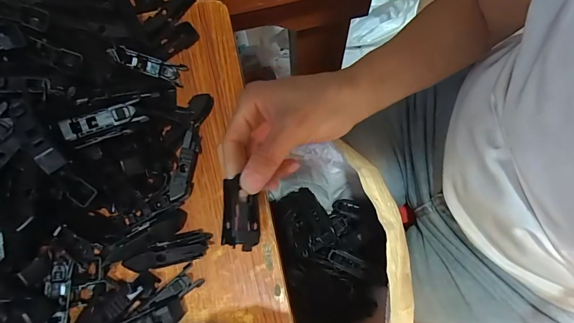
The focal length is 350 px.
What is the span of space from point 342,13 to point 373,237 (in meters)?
0.287

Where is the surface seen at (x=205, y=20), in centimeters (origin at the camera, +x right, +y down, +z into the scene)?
(-8.2, -14.2, 35.3)

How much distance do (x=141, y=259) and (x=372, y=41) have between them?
827 millimetres

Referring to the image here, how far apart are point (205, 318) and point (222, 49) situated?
243 millimetres

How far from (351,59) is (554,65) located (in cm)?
77.8

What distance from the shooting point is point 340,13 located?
17.96 inches

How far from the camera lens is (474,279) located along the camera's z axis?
14.60 inches

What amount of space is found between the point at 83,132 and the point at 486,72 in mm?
363

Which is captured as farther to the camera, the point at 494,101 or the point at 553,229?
the point at 494,101

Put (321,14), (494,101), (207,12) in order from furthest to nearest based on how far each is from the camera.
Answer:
(321,14) > (207,12) > (494,101)

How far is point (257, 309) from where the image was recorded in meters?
0.283

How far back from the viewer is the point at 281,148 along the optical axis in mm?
236

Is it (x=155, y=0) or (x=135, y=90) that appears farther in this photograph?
(x=155, y=0)

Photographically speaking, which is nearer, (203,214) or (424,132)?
(203,214)

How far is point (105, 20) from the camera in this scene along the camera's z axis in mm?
310

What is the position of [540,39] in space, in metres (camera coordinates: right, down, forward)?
(0.169, -0.081, 0.234)

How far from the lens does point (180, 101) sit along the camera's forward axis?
0.333 metres

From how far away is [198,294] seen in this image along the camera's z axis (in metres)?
0.286

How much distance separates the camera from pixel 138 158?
0.286 m

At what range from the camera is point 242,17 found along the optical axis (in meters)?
0.402

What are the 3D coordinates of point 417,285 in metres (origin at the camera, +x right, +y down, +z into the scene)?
(0.149, 0.142, 0.403)

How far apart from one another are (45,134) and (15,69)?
0.211 ft

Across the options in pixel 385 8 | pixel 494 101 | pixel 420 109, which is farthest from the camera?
pixel 385 8
